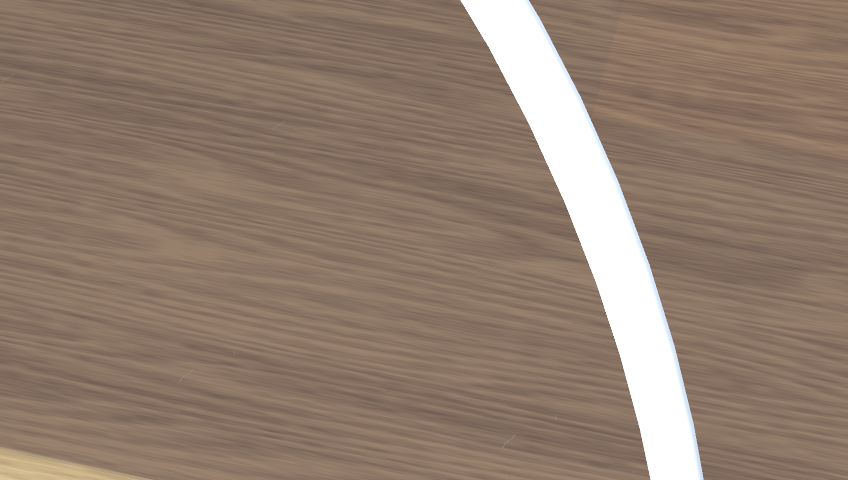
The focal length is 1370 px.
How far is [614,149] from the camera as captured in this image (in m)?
1.680

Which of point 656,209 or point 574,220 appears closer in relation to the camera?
point 574,220

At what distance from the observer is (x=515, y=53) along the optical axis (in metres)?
0.221

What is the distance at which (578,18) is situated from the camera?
180.3cm

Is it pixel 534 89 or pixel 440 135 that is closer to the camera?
pixel 534 89

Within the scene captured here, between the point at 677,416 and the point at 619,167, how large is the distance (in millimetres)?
1439

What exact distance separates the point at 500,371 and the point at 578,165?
1296 millimetres

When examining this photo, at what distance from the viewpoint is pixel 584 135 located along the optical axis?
0.732 feet

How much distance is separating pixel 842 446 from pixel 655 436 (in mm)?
1286

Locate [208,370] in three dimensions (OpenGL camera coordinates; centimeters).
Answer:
(-23.8, -14.4, -151.4)

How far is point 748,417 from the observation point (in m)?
1.473

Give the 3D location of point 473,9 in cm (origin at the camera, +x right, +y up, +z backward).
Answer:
(0.8, 3.8, -22.3)

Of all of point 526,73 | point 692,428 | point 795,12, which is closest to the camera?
point 526,73

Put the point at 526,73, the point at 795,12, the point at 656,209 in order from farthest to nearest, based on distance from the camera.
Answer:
the point at 795,12, the point at 656,209, the point at 526,73

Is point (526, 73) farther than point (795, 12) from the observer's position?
No

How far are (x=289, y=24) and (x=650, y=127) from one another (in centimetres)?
49.0

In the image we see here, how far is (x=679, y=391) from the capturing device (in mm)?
241

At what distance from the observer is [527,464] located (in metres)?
1.446

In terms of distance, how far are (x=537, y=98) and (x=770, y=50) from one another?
161.9 centimetres

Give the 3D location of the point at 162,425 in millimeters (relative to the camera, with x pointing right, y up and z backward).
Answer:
(-281, -200, -1476)

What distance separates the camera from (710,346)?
4.996ft

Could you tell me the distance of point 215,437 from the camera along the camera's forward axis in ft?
4.815

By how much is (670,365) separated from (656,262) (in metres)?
1.367
